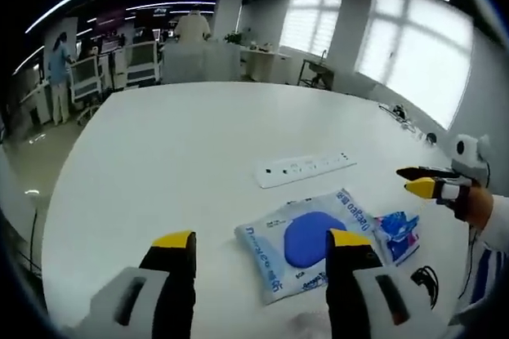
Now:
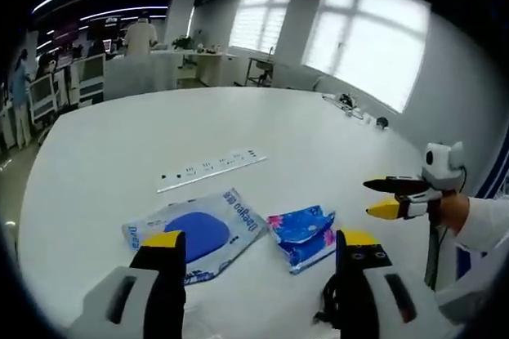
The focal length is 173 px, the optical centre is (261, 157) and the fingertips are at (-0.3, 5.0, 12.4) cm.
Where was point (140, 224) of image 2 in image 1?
[257, 224]
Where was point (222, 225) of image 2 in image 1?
[341, 225]
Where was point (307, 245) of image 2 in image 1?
[400, 244]
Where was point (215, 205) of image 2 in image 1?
[330, 205]
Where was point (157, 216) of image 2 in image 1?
[276, 216]
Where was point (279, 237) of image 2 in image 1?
[390, 236]
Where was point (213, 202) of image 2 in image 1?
[328, 201]
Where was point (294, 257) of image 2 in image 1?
[394, 254]
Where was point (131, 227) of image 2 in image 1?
[248, 228]
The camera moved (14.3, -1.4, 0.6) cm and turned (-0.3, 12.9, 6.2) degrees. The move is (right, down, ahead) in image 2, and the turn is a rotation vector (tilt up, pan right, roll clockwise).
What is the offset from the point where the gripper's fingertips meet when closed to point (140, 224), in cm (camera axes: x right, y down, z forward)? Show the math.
In image 1: (257, 224)
Lens distortion: too large to triangulate
Estimated depth: about 20.5 cm
Right of the camera: about -18.8 cm
Down from the camera: about 10.3 cm
Offset = (right, down, depth) - fingertips = (-18.8, 10.3, 20.5) - (-0.3, 5.0, 12.4) = (-18.5, 5.3, 8.1) cm
Is that point where the fingertips would close? no
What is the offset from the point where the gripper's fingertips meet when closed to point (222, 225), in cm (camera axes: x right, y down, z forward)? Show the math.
In image 1: (341, 225)
Lens distortion: too large to triangulate
Estimated depth: about 25.6 cm
Right of the camera: about -6.2 cm
Down from the camera: about 10.9 cm
Offset = (right, down, depth) - fingertips = (-6.2, 10.9, 25.6) - (-0.3, 5.0, 12.4) = (-5.9, 5.9, 13.2) cm
Is that point where the fingertips would close? no
